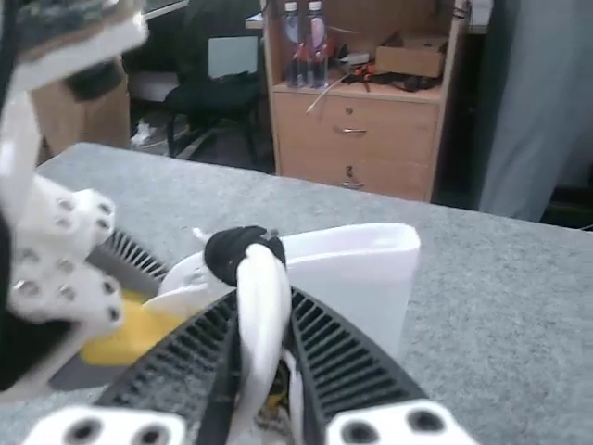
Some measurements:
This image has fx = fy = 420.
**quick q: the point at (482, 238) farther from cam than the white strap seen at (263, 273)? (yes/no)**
yes

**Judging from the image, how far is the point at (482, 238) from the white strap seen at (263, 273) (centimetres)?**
about 41.7 centimetres

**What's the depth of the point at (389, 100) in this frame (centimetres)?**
about 128.3 centimetres

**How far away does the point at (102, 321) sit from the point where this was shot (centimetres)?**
about 13.8 centimetres

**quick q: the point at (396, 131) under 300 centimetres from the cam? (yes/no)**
yes

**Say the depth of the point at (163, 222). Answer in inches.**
about 21.0 inches

